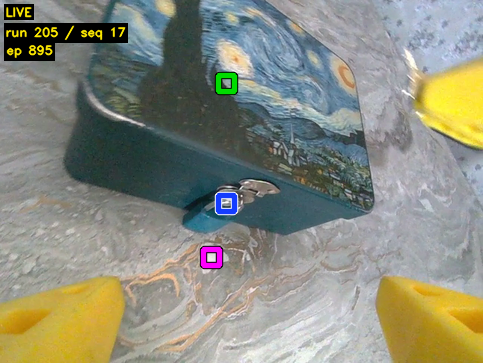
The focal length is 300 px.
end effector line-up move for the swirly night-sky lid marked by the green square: Left: 1 centimeter; up: 5 centimeters.
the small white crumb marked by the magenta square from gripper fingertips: 10 centimeters.
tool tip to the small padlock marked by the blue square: 7 centimeters.
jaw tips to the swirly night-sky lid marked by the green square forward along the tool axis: 8 centimeters.
